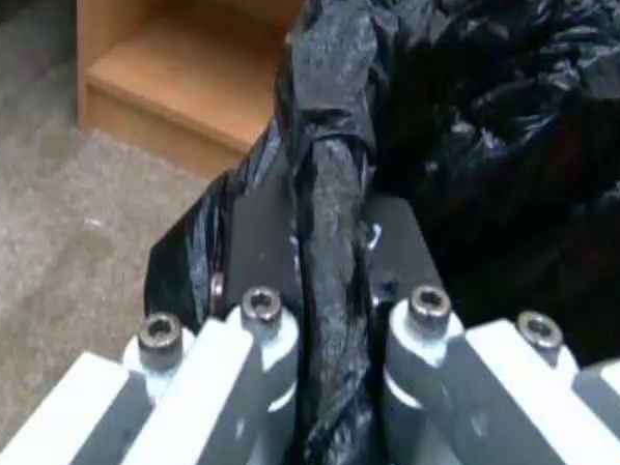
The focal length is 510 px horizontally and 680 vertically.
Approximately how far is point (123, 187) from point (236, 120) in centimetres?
15.6

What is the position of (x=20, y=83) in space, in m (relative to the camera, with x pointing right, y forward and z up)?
(-0.417, 0.685, 0.161)

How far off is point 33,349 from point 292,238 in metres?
0.438

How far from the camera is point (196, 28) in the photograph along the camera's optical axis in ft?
2.528

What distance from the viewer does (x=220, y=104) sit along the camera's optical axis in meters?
0.659

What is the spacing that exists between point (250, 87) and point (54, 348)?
14.57 inches

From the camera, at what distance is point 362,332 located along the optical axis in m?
0.094

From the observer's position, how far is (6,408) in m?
0.415

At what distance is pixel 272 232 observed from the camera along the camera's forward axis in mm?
106

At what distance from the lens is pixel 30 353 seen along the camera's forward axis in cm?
44.9

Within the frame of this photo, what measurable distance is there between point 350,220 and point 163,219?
1.727 ft

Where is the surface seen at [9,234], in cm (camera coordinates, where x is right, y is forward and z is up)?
(-32.5, 52.2, -0.2)

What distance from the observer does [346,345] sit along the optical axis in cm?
9.2

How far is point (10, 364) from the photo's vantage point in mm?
438

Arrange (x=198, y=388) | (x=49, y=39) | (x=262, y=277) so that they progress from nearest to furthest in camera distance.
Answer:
(x=198, y=388), (x=262, y=277), (x=49, y=39)

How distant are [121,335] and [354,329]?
1.452 ft

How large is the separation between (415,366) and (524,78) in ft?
0.378

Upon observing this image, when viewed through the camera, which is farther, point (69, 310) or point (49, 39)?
point (49, 39)

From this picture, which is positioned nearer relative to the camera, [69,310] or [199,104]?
[69,310]

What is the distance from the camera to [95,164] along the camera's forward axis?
624mm

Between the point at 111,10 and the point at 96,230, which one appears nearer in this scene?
the point at 96,230

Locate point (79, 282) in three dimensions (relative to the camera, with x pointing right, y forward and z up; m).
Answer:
(-0.240, 0.510, -0.039)

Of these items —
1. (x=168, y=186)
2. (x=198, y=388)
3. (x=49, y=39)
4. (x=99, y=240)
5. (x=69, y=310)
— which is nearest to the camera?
(x=198, y=388)
